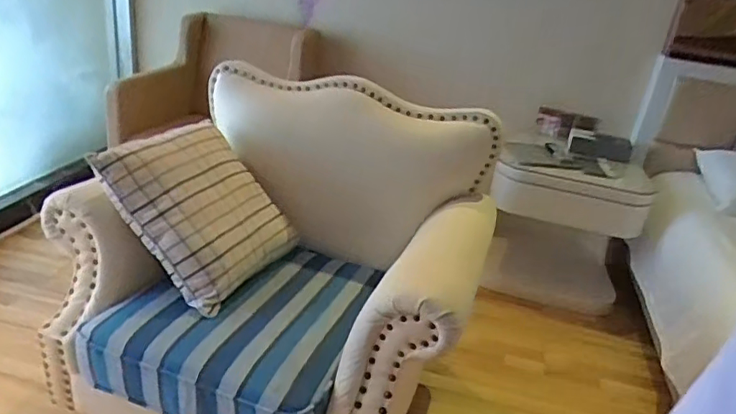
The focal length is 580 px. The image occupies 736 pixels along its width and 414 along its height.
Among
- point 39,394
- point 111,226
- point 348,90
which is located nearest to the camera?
point 111,226

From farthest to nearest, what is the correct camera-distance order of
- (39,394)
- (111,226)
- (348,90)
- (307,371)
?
(348,90), (39,394), (111,226), (307,371)

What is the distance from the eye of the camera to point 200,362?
46.56 inches

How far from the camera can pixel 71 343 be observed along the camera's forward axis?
1267 millimetres

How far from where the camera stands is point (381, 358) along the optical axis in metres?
1.177

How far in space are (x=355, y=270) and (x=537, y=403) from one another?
27.76 inches

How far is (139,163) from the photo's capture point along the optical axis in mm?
1411

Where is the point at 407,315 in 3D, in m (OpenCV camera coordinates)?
(0.077, 0.214, 1.132)

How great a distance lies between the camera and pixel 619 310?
7.618 ft

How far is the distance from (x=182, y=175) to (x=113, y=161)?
17.0 cm

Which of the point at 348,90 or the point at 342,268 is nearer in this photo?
the point at 342,268

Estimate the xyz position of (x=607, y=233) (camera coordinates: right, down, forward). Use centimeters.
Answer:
(102.5, 11.5, 246.1)

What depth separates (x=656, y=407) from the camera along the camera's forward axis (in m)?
1.831

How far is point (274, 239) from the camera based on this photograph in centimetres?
155.1

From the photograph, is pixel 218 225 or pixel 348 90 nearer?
pixel 218 225

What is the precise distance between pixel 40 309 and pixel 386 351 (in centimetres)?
133.5

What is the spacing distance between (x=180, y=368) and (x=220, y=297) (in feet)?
0.742

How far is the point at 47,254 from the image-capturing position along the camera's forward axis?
7.230 feet

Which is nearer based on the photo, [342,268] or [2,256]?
[342,268]

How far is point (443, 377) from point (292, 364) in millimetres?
706

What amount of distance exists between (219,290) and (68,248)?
0.414m

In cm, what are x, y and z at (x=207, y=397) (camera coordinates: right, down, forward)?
(-31.5, 37.2, 112.8)

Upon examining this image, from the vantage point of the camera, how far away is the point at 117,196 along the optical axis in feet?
4.464
